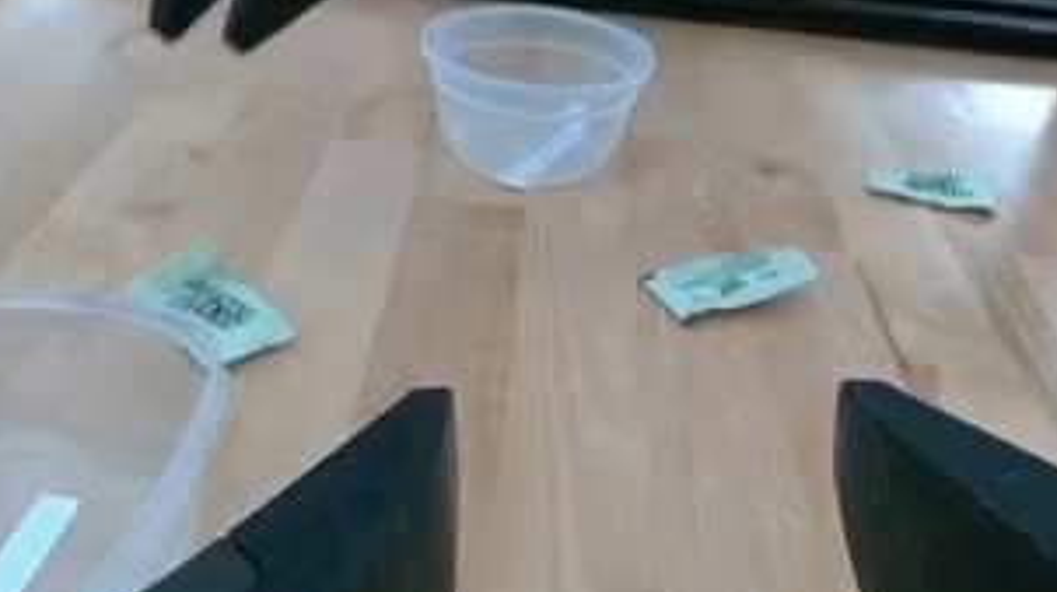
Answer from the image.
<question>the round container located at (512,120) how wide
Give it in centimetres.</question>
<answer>8.9 centimetres</answer>
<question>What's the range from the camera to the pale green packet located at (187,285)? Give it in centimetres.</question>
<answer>41.7 centimetres</answer>
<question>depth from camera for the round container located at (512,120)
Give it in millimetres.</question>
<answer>501 millimetres</answer>
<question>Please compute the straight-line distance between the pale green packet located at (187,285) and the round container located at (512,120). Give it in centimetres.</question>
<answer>16.0 centimetres</answer>
